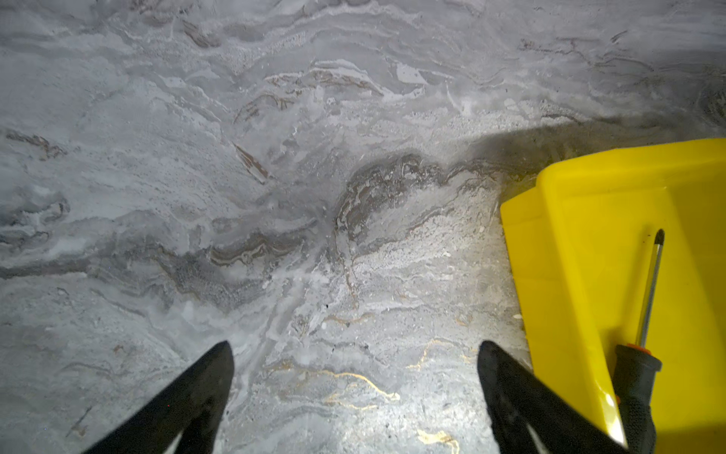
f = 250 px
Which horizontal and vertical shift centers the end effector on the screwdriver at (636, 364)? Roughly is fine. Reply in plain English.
The in-plane displacement between the gripper axis and the screwdriver at (636, 364) amounts to 217 millimetres to the right and 96 millimetres down.
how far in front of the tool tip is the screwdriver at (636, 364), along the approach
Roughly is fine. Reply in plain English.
In the pointing direction, the distance still to close between the jaws and the screwdriver at (636, 364) is 64 millimetres.
